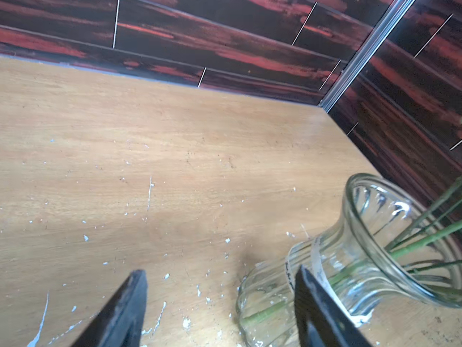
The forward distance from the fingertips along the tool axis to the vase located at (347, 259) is 6cm.
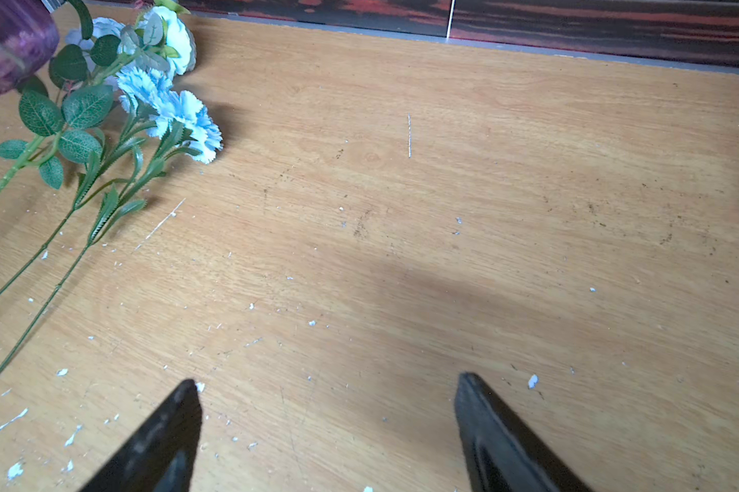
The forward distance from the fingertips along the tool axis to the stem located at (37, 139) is 25cm.
